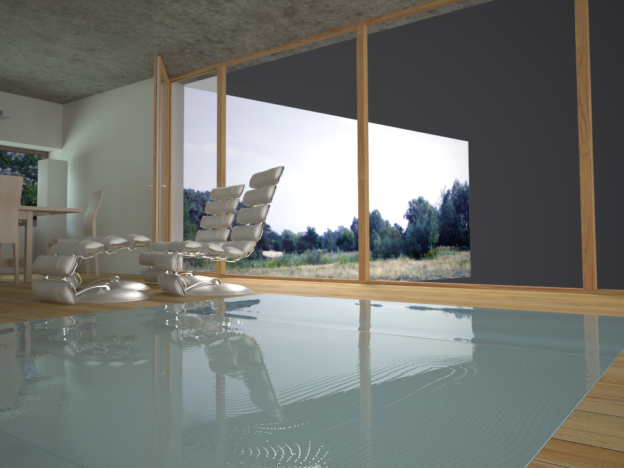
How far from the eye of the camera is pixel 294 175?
5.52m

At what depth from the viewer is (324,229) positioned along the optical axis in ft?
17.3

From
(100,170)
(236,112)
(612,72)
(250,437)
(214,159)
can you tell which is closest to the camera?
(250,437)

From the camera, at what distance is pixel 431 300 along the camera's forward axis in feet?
11.4

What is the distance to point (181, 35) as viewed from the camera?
211 inches

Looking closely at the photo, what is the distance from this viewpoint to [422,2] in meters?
4.66

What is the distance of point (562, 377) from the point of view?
1450mm

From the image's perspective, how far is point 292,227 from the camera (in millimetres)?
5500

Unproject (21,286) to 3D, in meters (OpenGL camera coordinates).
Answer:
(-2.60, -0.61, -4.82)

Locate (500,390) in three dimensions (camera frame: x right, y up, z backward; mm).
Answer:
(461, -423, -1321)

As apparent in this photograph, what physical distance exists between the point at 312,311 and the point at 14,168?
261 inches

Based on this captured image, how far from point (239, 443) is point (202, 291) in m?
3.02

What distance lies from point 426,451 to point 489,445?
119 mm

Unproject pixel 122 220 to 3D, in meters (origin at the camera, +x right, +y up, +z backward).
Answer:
(-2.46, -0.03, -6.99)

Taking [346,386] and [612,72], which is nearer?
[346,386]

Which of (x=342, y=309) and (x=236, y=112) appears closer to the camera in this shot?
(x=342, y=309)

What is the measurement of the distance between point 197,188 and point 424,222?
1707 cm

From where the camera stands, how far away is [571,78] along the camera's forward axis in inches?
157

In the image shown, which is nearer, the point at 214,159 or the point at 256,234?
the point at 256,234

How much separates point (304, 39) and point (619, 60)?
288 cm

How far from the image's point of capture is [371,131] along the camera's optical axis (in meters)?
4.99

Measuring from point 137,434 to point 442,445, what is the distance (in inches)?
22.4

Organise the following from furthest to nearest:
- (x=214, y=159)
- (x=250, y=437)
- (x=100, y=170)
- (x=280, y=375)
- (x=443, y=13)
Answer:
(x=214, y=159)
(x=100, y=170)
(x=443, y=13)
(x=280, y=375)
(x=250, y=437)
